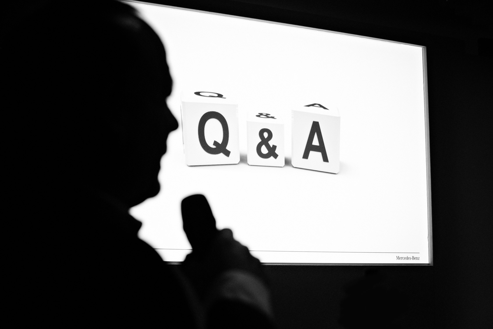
The depth of the microphone silhouette at (x=198, y=222) is 90.4 centimetres.
The camera is separated from the surface at (x=123, y=241) by 71.9 centimetres.
The surface at (x=67, y=104) sits 72.8 centimetres from the camera.
The surface at (x=3, y=204) has a depth from the camera of 70.9 centimetres.
